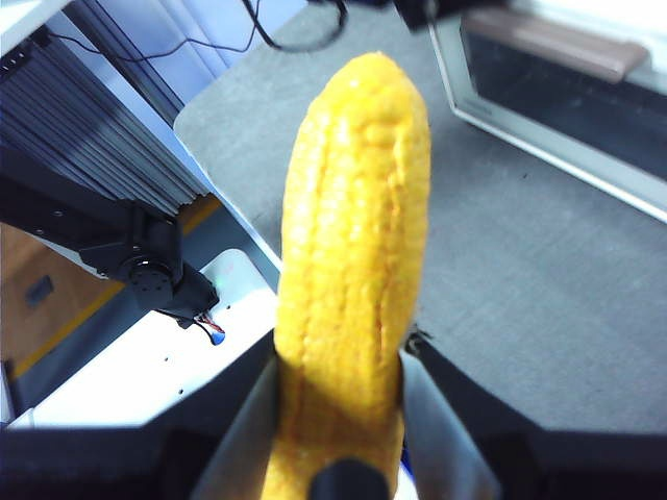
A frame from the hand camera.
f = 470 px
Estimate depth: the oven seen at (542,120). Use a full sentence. The range from the camera to the oven seen at (542,120) is 496 mm.
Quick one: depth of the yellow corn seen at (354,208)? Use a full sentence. The yellow corn seen at (354,208) has a depth from the camera of 107 mm.
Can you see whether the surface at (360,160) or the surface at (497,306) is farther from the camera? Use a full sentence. Of the surface at (360,160) and the surface at (497,306), the one sitting further away is the surface at (497,306).
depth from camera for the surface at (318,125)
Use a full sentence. From the look of it, the surface at (318,125) is 109 mm from the camera.
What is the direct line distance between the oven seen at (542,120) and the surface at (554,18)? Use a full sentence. Measured in 3D, the distance from the oven seen at (542,120) to the surface at (554,18) is 179 mm.
